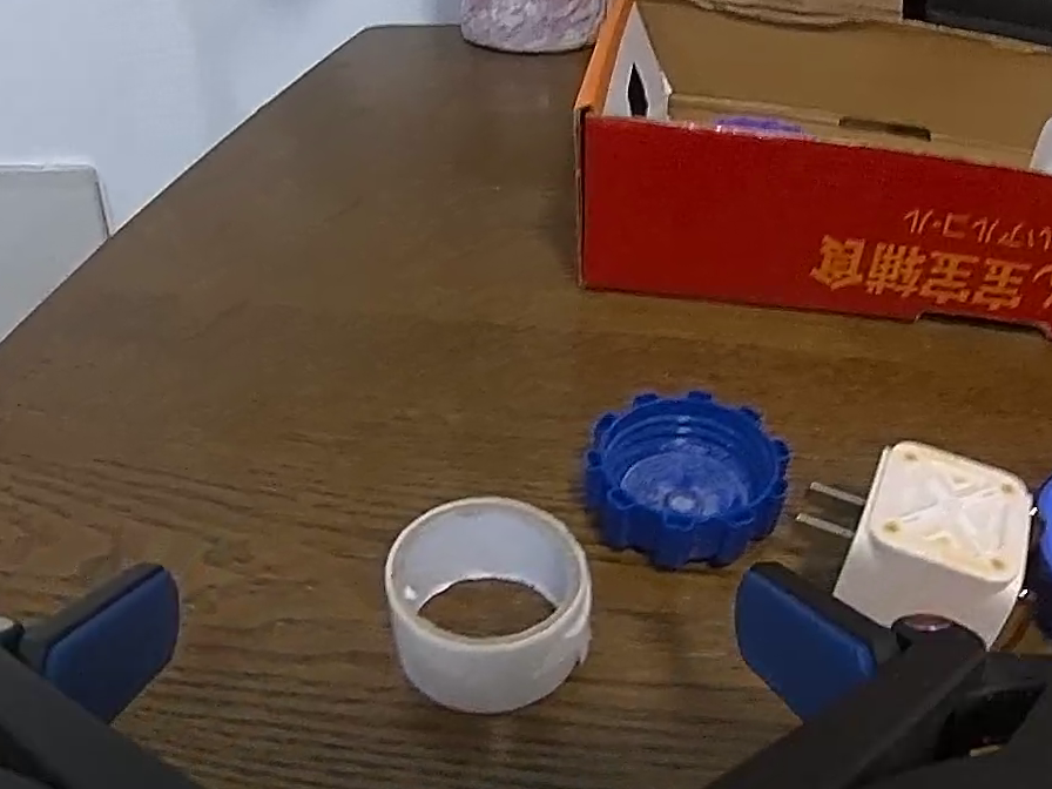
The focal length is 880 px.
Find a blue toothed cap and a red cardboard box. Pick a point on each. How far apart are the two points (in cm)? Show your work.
Blue toothed cap: at (688, 480), depth ≈ 23.2 cm
Red cardboard box: at (904, 204), depth ≈ 27.7 cm
Difference in the image plane ≈ 12.8 cm
Depth difference = 27.7 − 23.2 = 4.5 cm
Total distance = √(difference in the image plane² + depth difference²) = √(12.8² + 4.5²) = 13.6 cm
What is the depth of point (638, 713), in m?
0.184
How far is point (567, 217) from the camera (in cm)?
38.9
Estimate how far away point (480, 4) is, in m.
0.611
